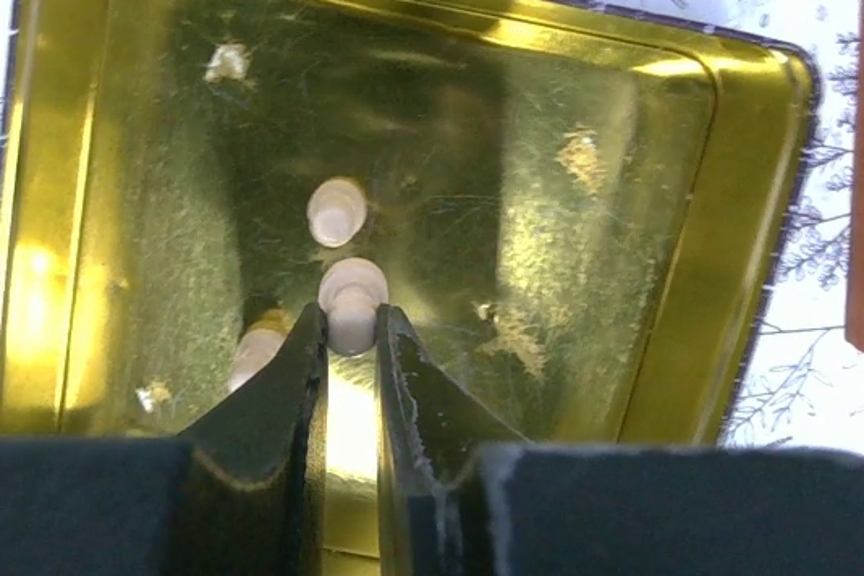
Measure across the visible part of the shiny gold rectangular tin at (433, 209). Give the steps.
Real size ≈ 17.1 cm
Endpoints: (2, 168), (775, 243)
Size in the image = √((775 - 2)² + (243 - 168)²) = 777 px
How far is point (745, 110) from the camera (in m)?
0.173
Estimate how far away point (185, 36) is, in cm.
19.2
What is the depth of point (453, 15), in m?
0.188
